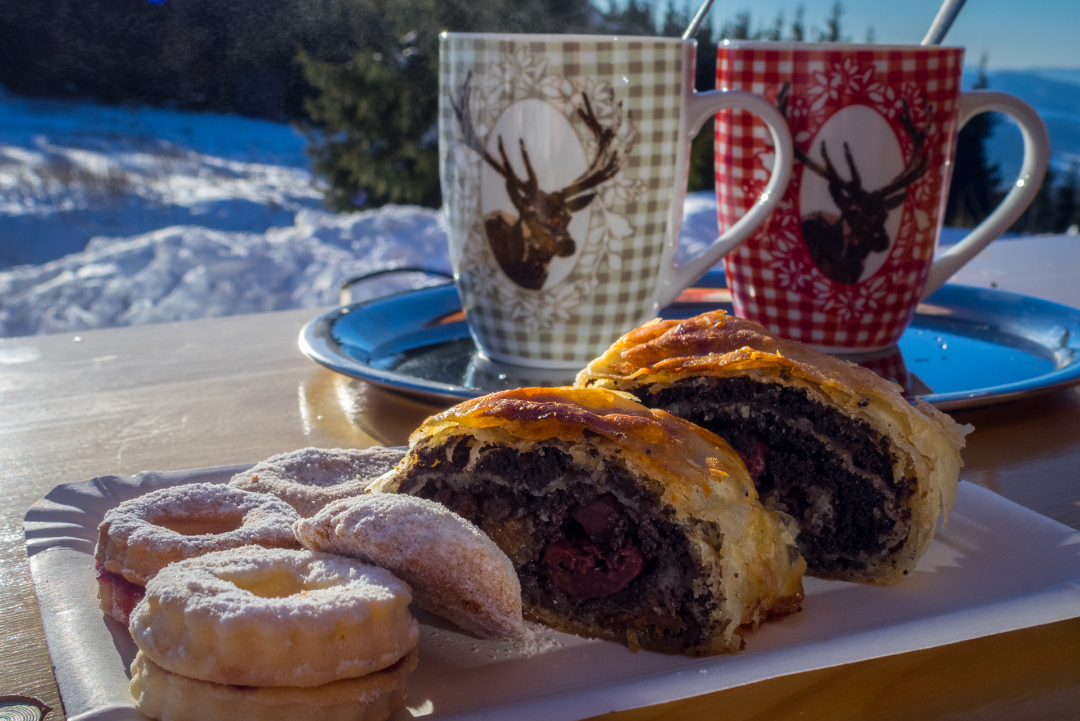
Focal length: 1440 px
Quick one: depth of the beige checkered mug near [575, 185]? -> 43.7 centimeters
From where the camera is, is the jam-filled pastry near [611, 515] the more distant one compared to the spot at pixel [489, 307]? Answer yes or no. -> No
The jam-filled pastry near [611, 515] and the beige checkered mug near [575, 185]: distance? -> 12.7 centimeters
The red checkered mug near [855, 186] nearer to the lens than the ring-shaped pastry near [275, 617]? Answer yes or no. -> No
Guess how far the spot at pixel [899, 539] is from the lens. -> 35.9 centimeters
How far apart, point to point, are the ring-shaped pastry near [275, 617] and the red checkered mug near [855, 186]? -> 24.4 centimeters
